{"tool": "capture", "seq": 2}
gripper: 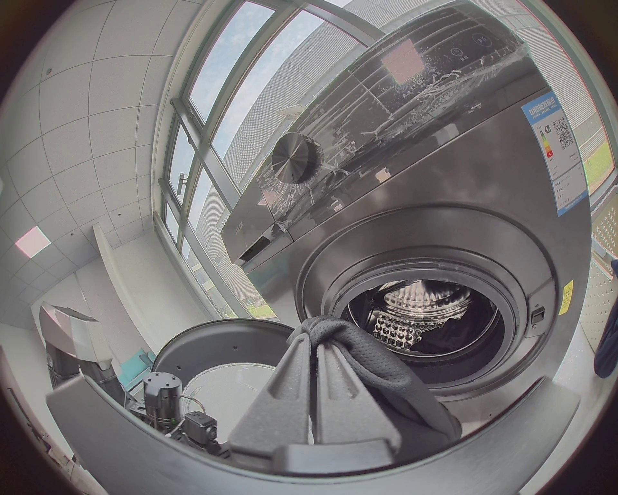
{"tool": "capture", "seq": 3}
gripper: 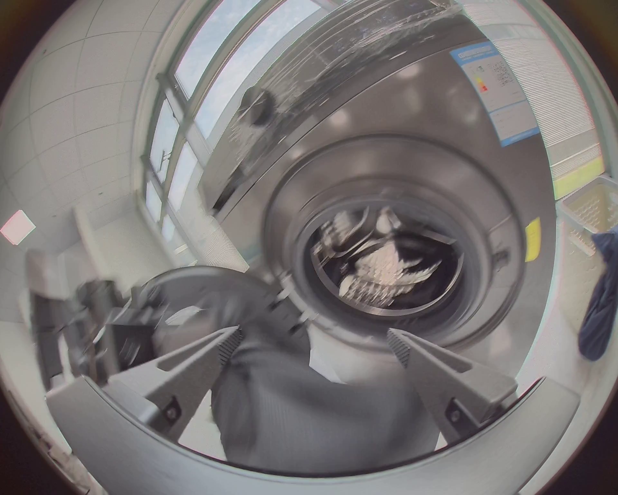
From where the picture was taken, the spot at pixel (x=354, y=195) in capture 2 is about 170 millimetres away.
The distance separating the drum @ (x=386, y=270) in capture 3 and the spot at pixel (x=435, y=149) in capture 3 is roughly 499 millimetres.
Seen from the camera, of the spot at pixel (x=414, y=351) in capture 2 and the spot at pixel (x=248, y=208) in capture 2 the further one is the spot at pixel (x=414, y=351) in capture 2.
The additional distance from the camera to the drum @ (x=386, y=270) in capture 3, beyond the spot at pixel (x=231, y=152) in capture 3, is 324 millimetres.
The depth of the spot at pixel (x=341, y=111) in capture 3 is 152 millimetres.
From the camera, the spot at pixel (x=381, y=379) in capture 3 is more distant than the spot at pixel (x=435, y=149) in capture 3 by 264 millimetres.
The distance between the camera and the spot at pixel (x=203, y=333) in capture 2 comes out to 259 millimetres.
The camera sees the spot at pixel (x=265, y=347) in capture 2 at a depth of 285 millimetres.
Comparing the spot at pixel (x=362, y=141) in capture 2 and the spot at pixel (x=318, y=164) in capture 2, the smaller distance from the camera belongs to the spot at pixel (x=362, y=141) in capture 2.
